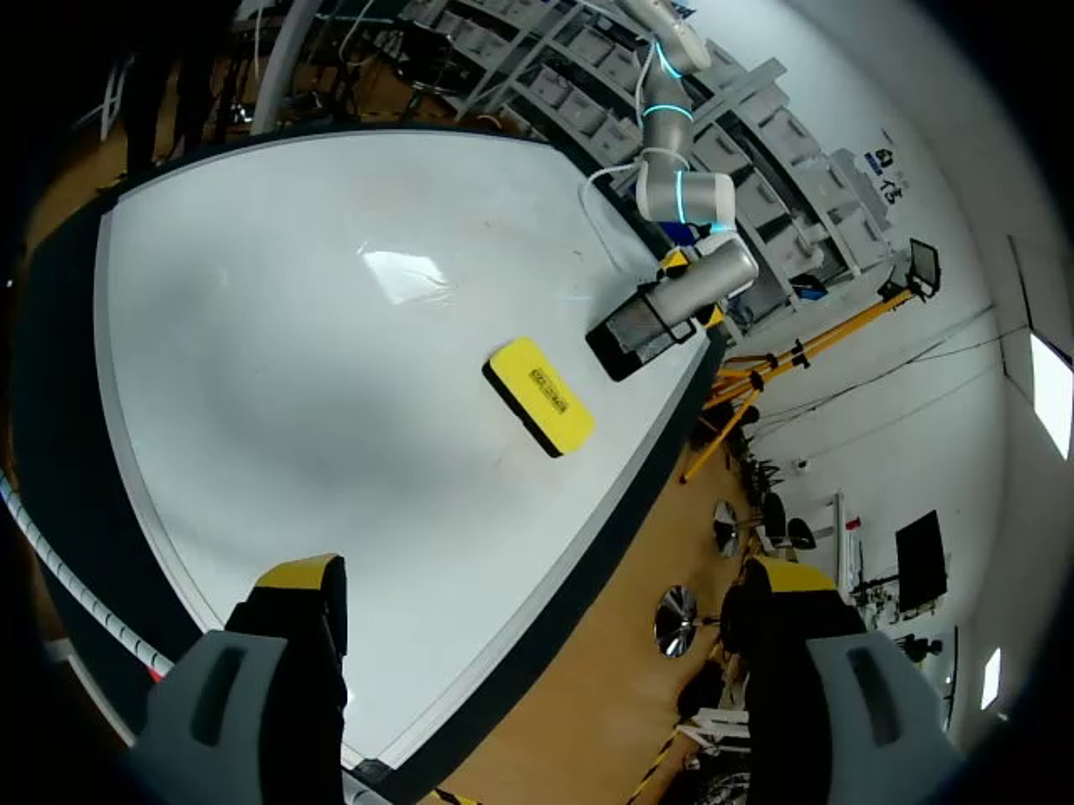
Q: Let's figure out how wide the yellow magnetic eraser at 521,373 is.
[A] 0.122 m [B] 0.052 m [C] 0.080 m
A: B
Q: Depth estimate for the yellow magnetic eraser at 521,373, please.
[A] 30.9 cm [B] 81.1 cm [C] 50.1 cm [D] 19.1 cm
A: A
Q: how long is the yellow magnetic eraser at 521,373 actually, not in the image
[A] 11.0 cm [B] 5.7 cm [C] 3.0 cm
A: A
